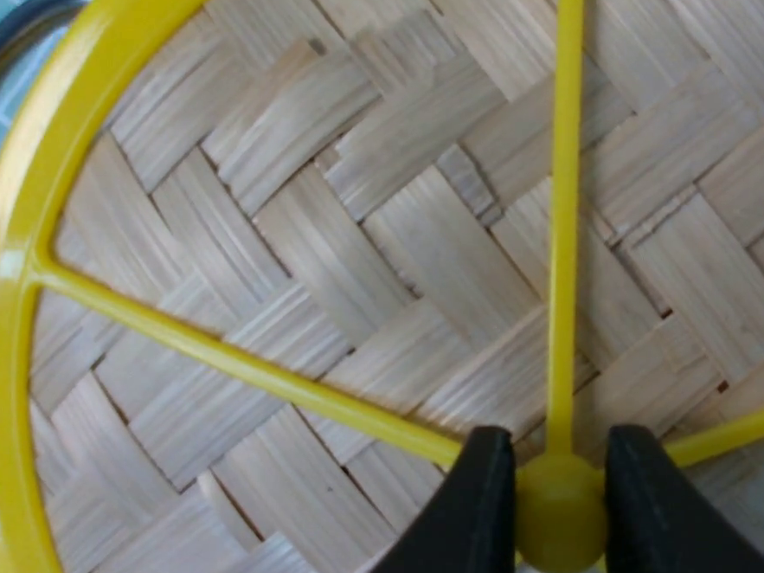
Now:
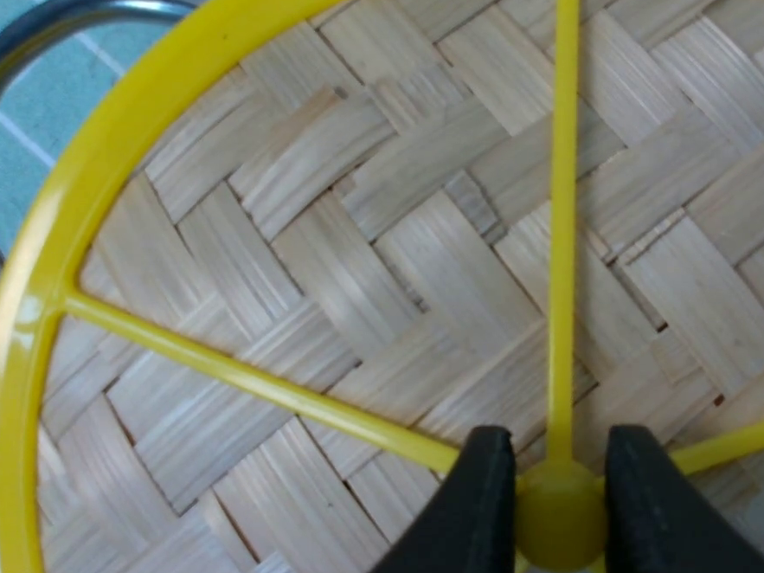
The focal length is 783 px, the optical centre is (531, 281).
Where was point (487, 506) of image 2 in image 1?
on the gripper
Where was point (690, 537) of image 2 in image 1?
on the gripper
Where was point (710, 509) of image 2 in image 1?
on the gripper
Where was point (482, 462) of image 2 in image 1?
on the gripper
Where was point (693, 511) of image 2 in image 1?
on the gripper
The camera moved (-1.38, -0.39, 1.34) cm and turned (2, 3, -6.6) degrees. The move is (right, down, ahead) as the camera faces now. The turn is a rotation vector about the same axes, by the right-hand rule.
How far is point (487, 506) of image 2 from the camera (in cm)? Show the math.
Match in image 1: it moves with the camera, so can't triangulate
Depth ≈ 9.1 cm
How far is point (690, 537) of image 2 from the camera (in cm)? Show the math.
Match in image 1: it moves with the camera, so can't triangulate
Depth ≈ 8.3 cm
